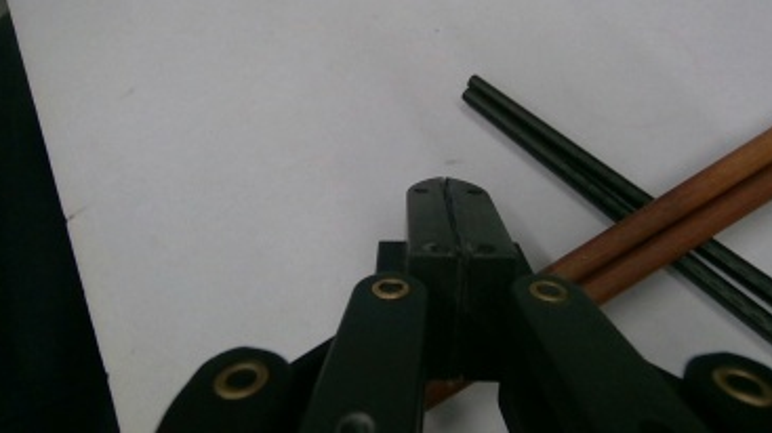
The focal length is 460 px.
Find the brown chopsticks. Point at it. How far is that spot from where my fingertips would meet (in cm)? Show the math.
Where the fingertips would meet: at (433, 207), depth ~ 11.2 cm
Brown chopsticks: at (709, 190), depth ~ 10.9 cm
Forward = object depth - fingertip depth = 10.9 - 11.2 = -0.3 cm
Right of the fingertips ~ 6.7 cm
Down from the fingertips ~ -0.4 cm
Total distance = sqrt(forward**2 + right**2 + down**2) = sqrt((-0.3)**2 + 6.7**2 + (-0.4)**2) = 6.7 cm
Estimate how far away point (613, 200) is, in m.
0.115
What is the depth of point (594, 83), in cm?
13.3
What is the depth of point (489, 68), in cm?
14.0
